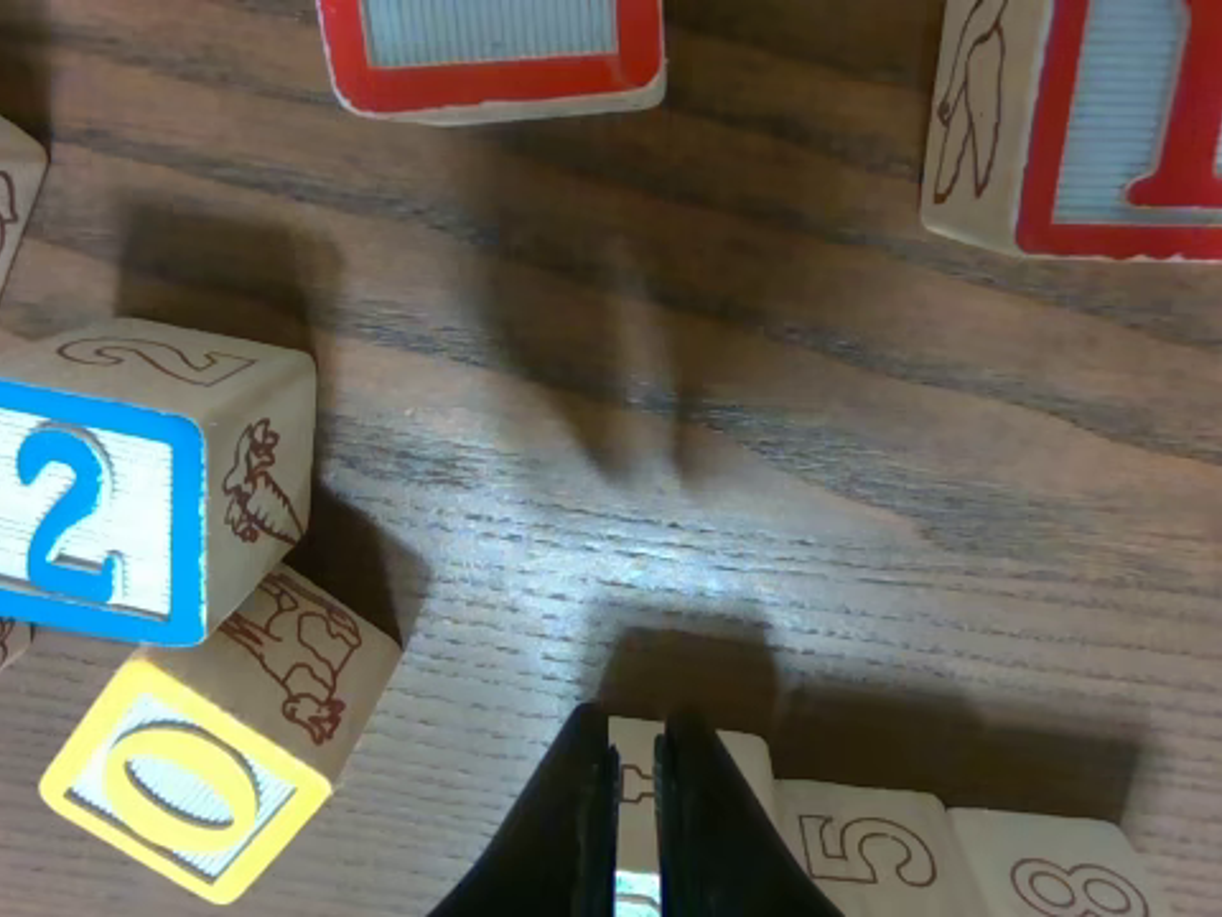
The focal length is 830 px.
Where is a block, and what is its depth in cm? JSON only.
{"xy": [126, 434], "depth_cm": 8.8}
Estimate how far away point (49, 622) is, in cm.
9.6
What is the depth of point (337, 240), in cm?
10.9
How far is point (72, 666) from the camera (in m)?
0.135
